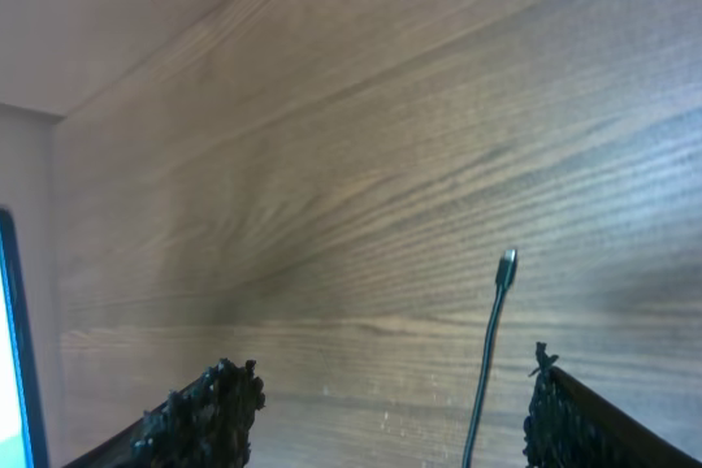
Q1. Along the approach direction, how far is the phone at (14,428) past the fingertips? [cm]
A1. 16.7

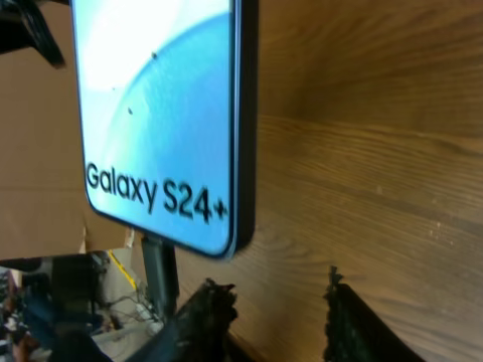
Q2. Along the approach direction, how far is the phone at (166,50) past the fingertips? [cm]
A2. 1.6

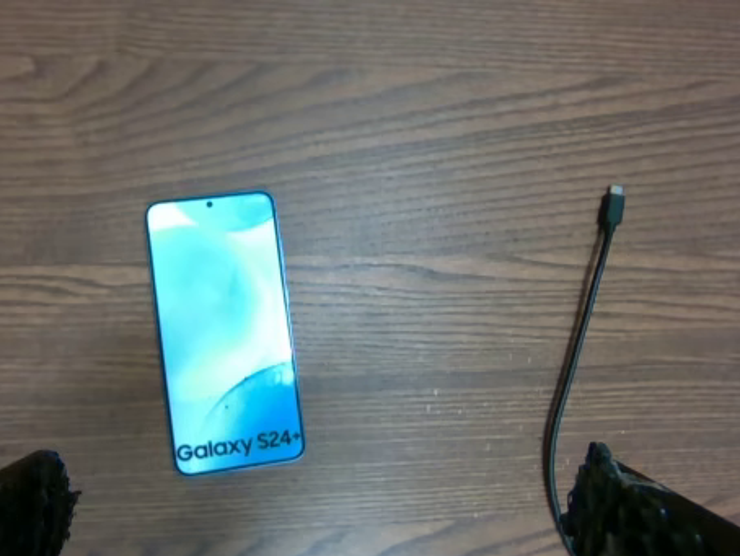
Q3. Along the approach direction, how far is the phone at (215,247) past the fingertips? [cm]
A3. 21.5

